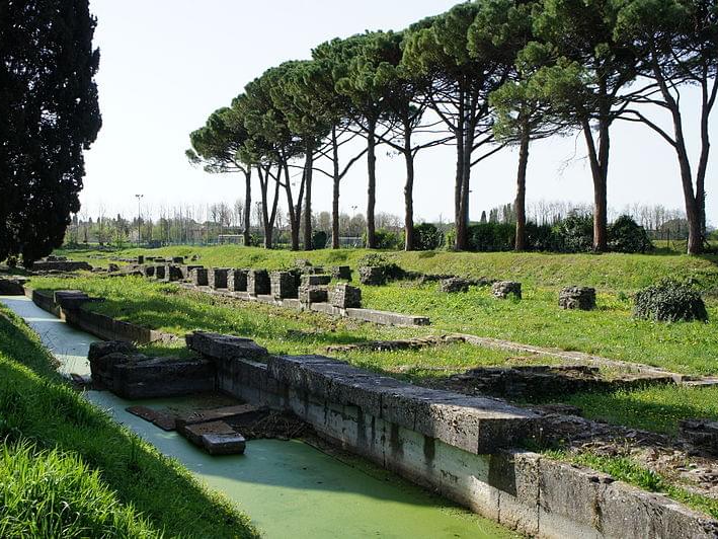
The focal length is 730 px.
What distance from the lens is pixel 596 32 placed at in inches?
1001

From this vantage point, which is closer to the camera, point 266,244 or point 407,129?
point 407,129

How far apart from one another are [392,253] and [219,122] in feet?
83.9

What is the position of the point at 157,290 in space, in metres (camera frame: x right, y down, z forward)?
(-7.26, 0.75, 26.30)

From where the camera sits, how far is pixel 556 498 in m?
5.24

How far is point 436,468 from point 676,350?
713 centimetres

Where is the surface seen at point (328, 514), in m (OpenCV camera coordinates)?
(-0.25, 2.01, 6.01)

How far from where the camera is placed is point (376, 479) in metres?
6.90

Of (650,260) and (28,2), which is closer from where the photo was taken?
(28,2)

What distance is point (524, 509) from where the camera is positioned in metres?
5.51

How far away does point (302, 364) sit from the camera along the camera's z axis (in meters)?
8.76

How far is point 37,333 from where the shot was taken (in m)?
17.9

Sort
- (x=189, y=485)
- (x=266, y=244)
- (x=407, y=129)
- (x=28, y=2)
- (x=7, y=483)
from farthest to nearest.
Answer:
(x=266, y=244) > (x=407, y=129) > (x=28, y=2) > (x=189, y=485) > (x=7, y=483)

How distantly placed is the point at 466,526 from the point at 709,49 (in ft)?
75.9

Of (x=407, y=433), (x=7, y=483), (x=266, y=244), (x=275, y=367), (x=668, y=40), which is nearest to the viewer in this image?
(x=7, y=483)

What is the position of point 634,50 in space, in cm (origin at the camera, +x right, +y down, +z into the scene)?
(928, -739, 2484)

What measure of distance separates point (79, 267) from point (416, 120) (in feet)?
68.4

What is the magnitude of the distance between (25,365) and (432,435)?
5429 millimetres

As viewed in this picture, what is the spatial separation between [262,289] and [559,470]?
63.0 ft

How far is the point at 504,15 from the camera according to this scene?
29.2 metres

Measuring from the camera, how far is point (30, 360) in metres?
10.0

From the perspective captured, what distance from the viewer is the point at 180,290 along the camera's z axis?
2698 centimetres

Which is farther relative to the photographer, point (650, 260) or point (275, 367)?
point (650, 260)
